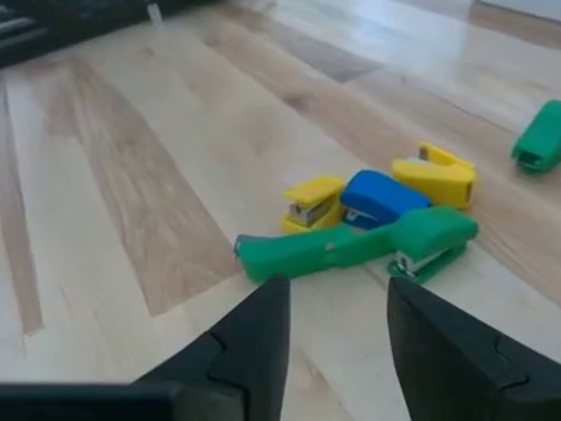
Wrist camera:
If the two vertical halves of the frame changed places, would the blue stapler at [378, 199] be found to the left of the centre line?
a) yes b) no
a) yes
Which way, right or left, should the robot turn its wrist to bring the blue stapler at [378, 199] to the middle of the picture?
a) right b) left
a) right
